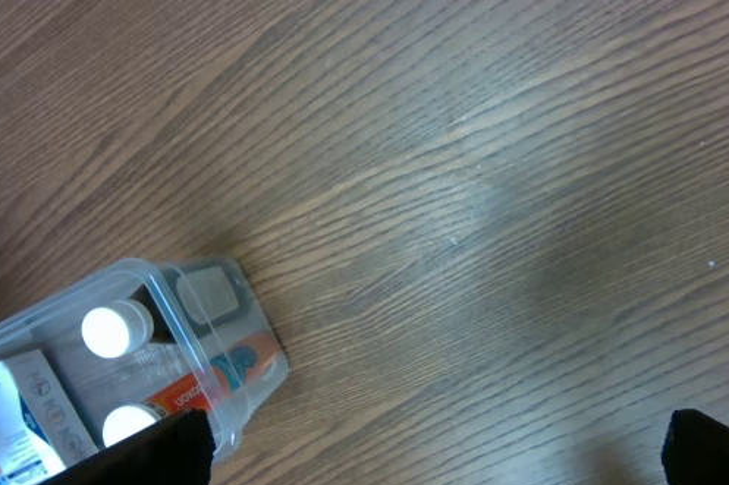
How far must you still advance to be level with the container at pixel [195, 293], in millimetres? 211 mm.
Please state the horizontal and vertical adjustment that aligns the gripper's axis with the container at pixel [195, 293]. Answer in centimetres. 16.1 cm left, 8.2 cm down.
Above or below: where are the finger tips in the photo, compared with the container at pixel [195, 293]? Below.
